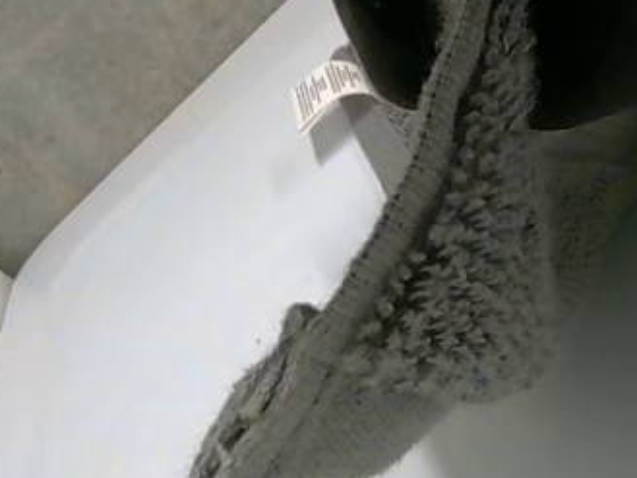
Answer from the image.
Quick sanity check: the spot at column 181, row 440 more than 100mm out from the camera? Reply YES or NO. YES
How far away from the viewer does the spot at column 45, row 159 sit? A rough figure will do. roughly 709mm
Of the spot at column 206, row 8 and the spot at column 206, row 229, is the latter farther from the camera? Reply YES or NO. NO
What's the distance from my viewpoint to the spot at column 591, row 306? A rough figure will do. roughly 183mm
Where along the depth axis is the spot at column 169, row 57, counting from the camera? A rough figure will do. roughly 694mm
